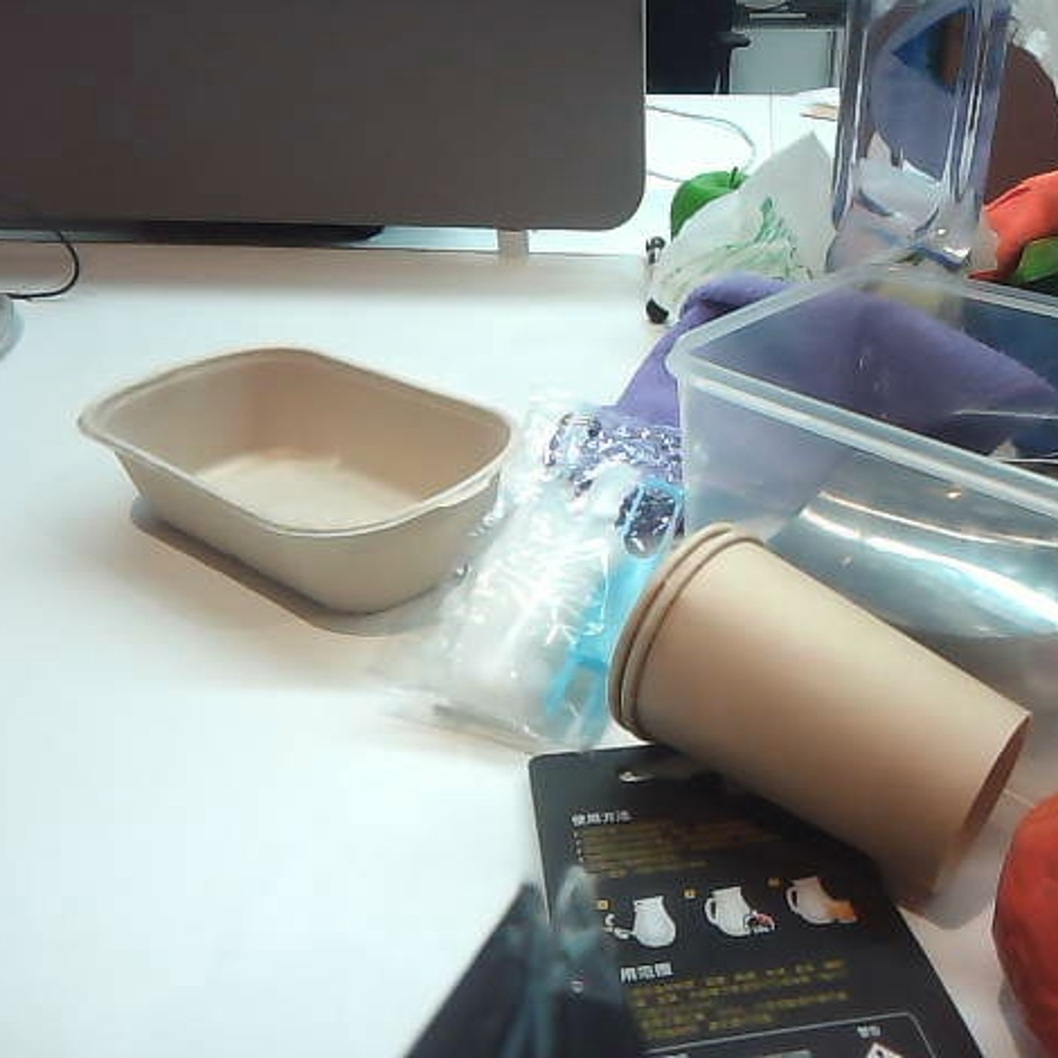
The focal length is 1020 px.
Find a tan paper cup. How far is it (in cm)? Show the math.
Position in the image: (750, 669)
Edges: (760, 793), (871, 618)
Size in the image = √((871 − 760)² + (793 − 618)²) = 207 px
Actual size ≈ 5.7 cm
Depth = focal length × actual size / size in the image = 1020 × 5.7 / 207 = 28.1 cm
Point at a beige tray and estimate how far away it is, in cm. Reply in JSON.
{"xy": [345, 478], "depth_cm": 47.7}
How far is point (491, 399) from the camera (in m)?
0.559
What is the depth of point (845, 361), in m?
0.427
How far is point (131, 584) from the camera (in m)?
0.406
